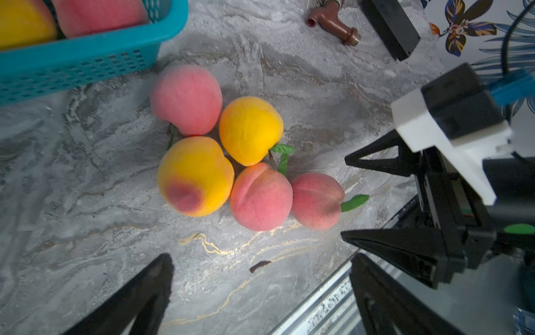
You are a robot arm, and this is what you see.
Query: Determine the physical width of the pink peach at (260, 194). Use mm. Return JSON.
Result: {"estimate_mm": 71}
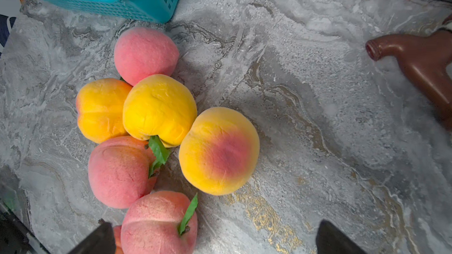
Query: Determine the physical width of the yellow peach at (219, 150). Use mm. Return JSON.
Result: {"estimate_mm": 67}
